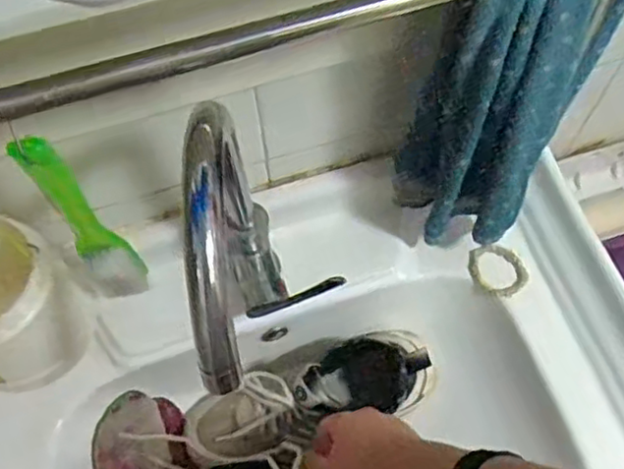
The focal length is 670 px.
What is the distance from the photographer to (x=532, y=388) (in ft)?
2.196

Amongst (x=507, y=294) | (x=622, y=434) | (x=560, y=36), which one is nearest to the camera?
(x=560, y=36)

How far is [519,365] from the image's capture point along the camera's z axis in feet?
2.231

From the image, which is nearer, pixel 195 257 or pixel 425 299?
pixel 195 257

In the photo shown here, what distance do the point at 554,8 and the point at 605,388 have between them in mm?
396

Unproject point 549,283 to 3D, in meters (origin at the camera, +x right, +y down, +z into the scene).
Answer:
(0.247, 0.051, 0.688)

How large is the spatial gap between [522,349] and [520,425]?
7.5 centimetres

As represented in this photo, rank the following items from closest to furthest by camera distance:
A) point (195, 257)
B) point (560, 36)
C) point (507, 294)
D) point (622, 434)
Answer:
1. point (195, 257)
2. point (560, 36)
3. point (622, 434)
4. point (507, 294)

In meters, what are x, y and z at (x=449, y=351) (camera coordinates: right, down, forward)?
(0.150, 0.127, 0.730)

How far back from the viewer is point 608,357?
650 mm

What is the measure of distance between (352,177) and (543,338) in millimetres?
255

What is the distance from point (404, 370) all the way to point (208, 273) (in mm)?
372

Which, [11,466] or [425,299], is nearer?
[11,466]

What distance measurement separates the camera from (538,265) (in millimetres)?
699

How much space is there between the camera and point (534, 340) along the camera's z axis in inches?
26.71

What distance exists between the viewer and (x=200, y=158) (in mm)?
361

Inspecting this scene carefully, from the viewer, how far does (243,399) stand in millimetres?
703

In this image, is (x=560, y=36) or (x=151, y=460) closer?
(x=560, y=36)

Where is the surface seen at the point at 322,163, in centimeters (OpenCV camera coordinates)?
(1.1, -7.1, 66.8)

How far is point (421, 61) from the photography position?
501 millimetres

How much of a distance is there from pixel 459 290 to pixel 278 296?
0.217 meters

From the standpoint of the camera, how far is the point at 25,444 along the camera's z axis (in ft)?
2.110

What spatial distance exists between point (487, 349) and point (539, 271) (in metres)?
0.098
